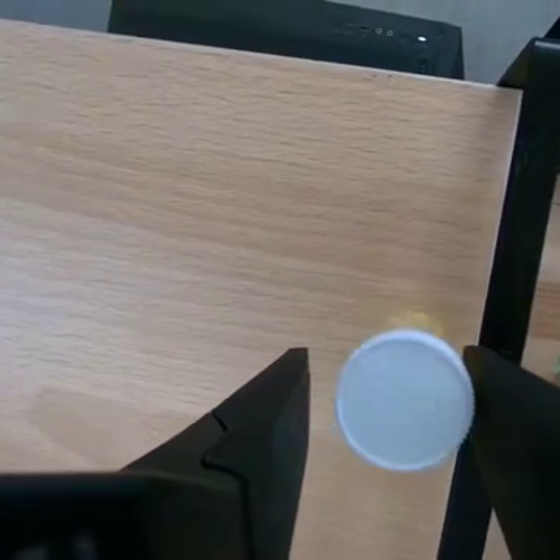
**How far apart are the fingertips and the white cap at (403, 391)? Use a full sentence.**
Distance from the claw tips to the white cap at (403, 391) is estimated at 20 millimetres.

